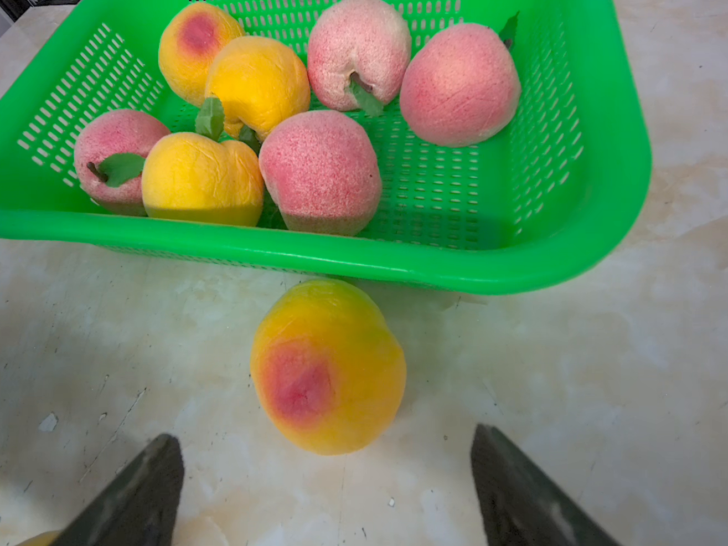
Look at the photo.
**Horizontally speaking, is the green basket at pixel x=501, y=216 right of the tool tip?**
Yes

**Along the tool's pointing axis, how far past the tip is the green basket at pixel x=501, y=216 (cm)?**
16.4 cm

